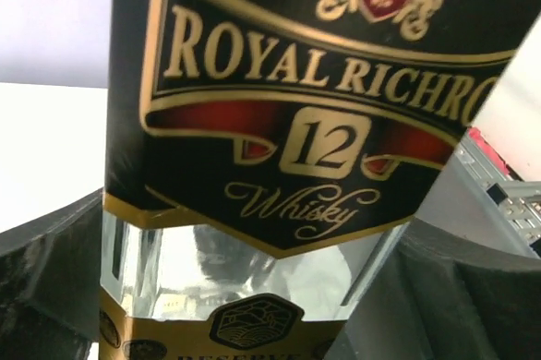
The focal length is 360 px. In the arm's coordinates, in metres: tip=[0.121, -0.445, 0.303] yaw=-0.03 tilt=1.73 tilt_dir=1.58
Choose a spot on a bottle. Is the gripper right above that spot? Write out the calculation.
Bottle: at (306, 65)
Spot straight below the gripper: below the image
Gap right in the image ≈ -0.004 m
Gap up in the image ≈ -0.053 m (measured parallel to the ground, though from here the point appears above the landing spot)
Image right, in the arm's axes = (cos(yaw), sin(yaw)) = (cos(-0.03), sin(-0.03)) = (1.000, -0.030)
Image up, in the arm's axes = (-sin(yaw), cos(yaw)) = (0.030, 1.000)
Move = gap right × image right + gap up × image up = -0.004 × (1.000, -0.030) + (-0.053) × (0.030, 1.000) = (-0.006, -0.053) m
New position = tip + move = (0.121, -0.445) + (-0.006, -0.053) = (0.115, -0.498) m
Distance to move = √((-0.006)² + (-0.053)²) = 0.053 m
Lined up (within 0.02 m)? 0.053 ≥ 0.02, so no
